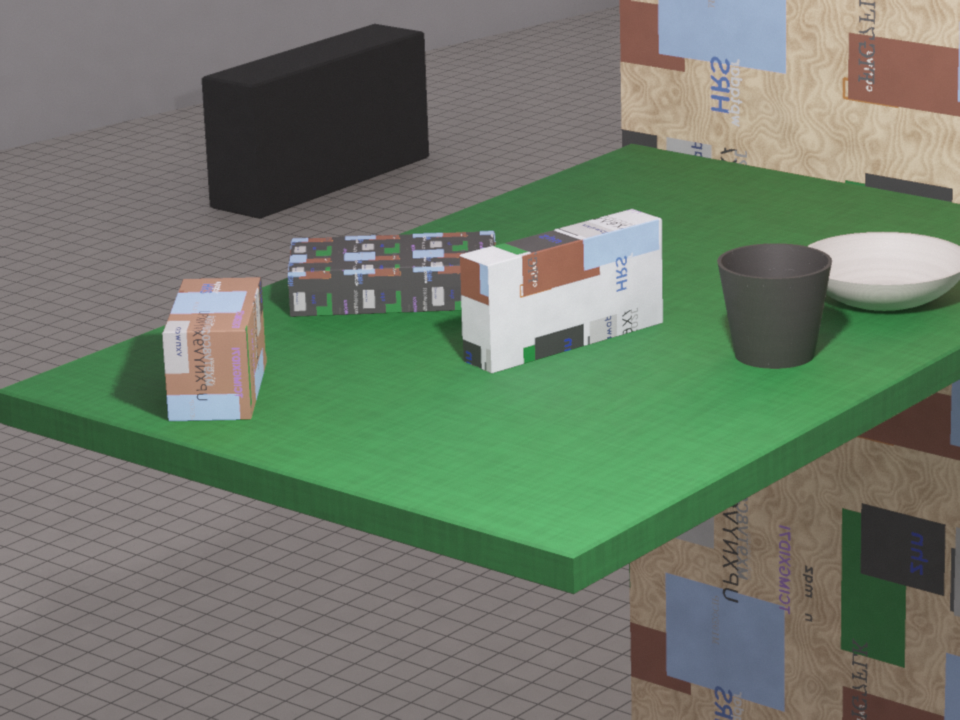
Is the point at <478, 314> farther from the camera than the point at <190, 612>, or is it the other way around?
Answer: The point at <190, 612>.
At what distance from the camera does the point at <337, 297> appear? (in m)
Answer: 2.55 m.
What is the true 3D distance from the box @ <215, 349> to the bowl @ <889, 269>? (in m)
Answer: 0.62 m.
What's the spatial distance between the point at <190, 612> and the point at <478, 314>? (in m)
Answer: 1.53 m.
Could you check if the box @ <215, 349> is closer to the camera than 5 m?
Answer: Yes.
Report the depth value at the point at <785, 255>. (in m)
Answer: 2.44 m.
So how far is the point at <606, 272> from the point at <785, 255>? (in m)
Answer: 0.14 m.
